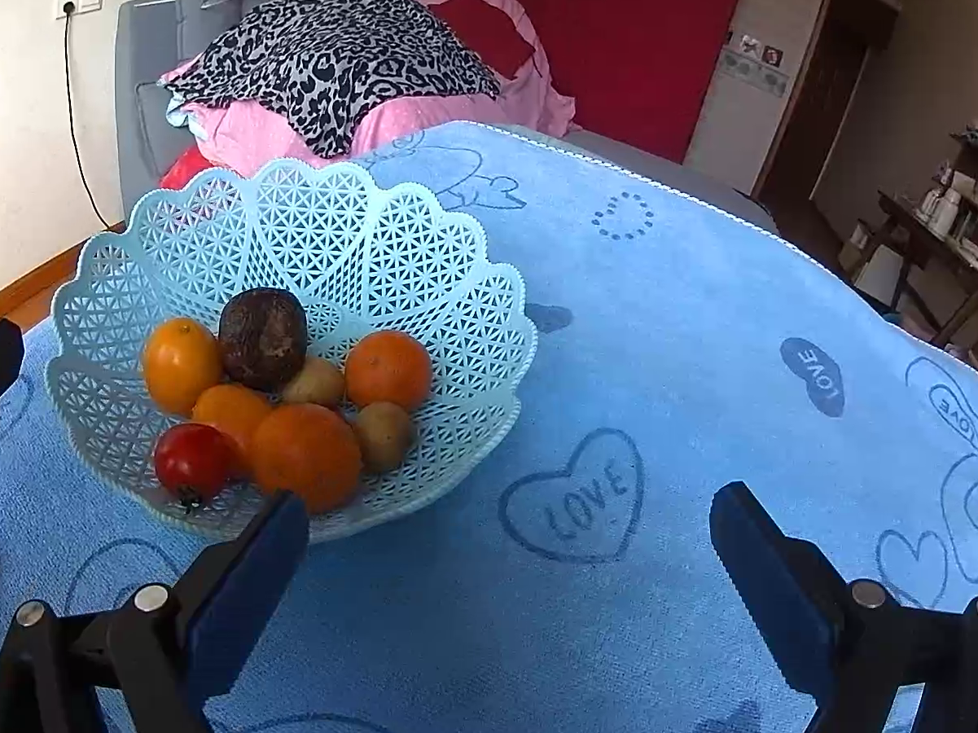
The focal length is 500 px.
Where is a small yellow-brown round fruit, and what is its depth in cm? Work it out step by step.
Location: (384, 428)
Opposite edges: (376, 402), (396, 467)
Span in the image = √((396 - 376)² + (467 - 402)²) = 68 px
Real span ≈ 2.7 cm
Depth = focal length · real span / span in the image = 500 · 2.7 / 68 = 19.9 cm
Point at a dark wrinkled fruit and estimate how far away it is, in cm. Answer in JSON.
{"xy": [262, 322], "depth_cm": 18.1}
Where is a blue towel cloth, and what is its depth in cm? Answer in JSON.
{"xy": [543, 652], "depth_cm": 15.8}
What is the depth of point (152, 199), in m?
0.202
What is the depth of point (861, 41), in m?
3.595
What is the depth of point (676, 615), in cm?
17.8
